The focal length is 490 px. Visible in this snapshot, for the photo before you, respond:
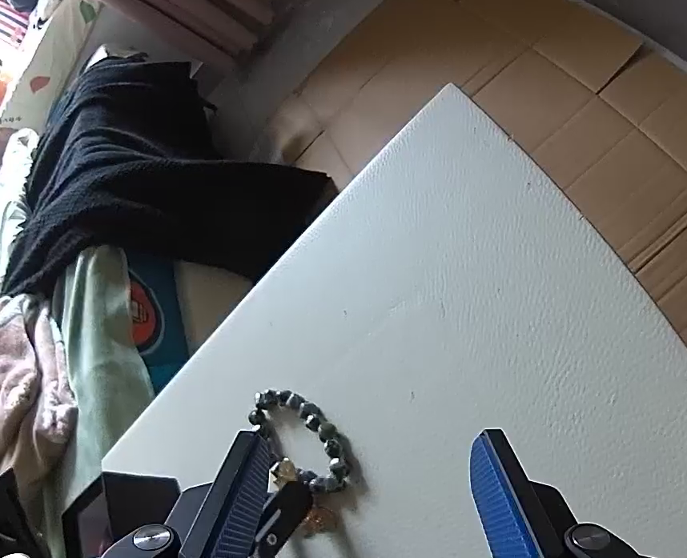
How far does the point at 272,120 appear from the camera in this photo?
4.141 ft

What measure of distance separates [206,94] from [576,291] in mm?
1594

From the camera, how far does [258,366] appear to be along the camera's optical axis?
29.1 cm

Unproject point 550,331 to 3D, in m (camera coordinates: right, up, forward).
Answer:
(0.079, -0.019, 0.175)

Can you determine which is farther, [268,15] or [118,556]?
[268,15]

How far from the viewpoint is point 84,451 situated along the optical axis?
46.5cm

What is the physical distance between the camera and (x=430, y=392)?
8.09 inches

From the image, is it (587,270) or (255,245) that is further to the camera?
(255,245)

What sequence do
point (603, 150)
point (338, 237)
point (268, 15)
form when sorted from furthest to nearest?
point (268, 15) > point (603, 150) > point (338, 237)

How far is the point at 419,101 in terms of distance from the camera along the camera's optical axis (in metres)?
0.914

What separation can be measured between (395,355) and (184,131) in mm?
1006

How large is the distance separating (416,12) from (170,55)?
82.9cm

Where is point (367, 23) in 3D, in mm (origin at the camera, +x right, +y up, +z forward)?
(55, 643, 1120)

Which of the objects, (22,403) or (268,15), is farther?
(268,15)

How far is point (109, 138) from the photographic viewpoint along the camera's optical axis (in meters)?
0.882

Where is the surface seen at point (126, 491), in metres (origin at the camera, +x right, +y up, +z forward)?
(-0.147, -0.138, 0.283)

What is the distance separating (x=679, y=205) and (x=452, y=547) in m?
0.571

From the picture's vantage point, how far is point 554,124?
69.6 centimetres

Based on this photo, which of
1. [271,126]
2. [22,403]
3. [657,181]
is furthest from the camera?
[271,126]

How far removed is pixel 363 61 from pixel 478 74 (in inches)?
13.41

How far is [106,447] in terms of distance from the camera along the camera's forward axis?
45.1cm

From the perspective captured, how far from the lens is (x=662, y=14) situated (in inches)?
20.30

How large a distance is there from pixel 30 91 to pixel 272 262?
1.180 meters
